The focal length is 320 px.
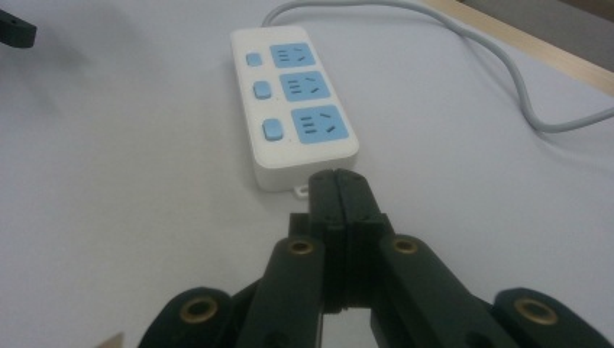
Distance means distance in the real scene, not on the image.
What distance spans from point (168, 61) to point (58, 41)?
0.112 meters

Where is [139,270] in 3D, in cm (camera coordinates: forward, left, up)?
(18.1, 9.6, -5.6)

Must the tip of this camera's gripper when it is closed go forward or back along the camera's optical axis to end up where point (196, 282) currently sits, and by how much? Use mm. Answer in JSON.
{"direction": "forward", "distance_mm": 68}

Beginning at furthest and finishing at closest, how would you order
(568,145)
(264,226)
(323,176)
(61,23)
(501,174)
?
(61,23) → (568,145) → (501,174) → (264,226) → (323,176)

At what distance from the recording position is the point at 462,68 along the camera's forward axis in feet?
1.067

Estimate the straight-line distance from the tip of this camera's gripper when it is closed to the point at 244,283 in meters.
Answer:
0.100

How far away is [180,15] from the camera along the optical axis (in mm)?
346

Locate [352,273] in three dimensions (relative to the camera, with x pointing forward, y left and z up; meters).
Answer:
(0.081, -0.012, -0.026)

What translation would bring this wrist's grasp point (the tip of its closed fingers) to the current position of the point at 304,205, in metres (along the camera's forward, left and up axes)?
(0.103, 0.010, -0.015)

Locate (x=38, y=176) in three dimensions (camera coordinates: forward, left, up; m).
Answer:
(0.213, 0.183, -0.002)

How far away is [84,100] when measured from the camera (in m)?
0.258

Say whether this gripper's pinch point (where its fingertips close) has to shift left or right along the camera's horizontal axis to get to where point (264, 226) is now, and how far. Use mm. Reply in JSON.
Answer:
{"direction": "left", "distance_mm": 36}

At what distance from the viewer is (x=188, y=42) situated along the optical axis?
12.48 inches

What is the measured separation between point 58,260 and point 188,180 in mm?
86

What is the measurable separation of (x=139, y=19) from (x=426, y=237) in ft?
1.161

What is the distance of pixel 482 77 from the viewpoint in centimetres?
31.9

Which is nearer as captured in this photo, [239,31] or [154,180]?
[154,180]

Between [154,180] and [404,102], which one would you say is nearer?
[154,180]

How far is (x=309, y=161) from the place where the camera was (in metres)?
0.201

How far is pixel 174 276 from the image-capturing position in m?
0.181

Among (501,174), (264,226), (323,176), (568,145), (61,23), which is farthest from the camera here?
(61,23)

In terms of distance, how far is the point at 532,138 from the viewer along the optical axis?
0.272 metres

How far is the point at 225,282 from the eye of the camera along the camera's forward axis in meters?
0.181

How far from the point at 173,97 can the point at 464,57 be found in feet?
0.982

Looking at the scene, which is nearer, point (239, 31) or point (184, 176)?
point (184, 176)

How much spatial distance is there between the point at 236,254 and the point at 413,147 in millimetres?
161

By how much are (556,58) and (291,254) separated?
440 mm
